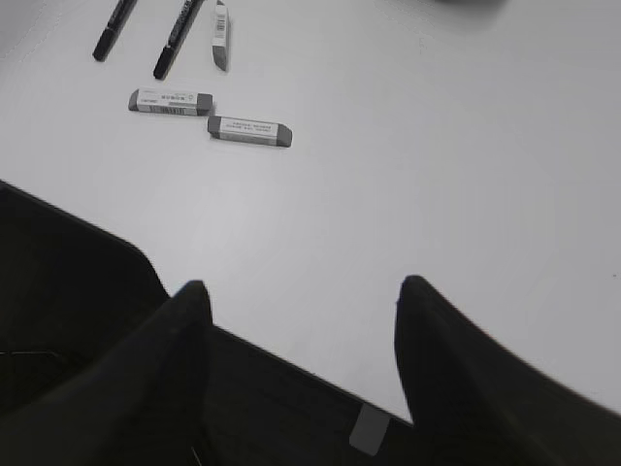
How far forward along the gripper's pointing direction does the eraser at pixel x=225, y=128 sit relative to the gripper's fingertips (cm)?
about 25.8 centimeters
Could you work out how far sideways the hand must move to line up with the eraser at pixel x=225, y=128 (cm)?
left: 5.8 centimeters
What forward distance along the gripper's pointing direction separates the fingertips from the black pen at pixel x=113, y=29 (cm)?
about 32.9 centimeters
Work out how much the end effector should move sideways and vertically to point at the black pen at pixel x=113, y=29. Use cm.
left: 15.4 centimeters / up: 4.9 centimeters
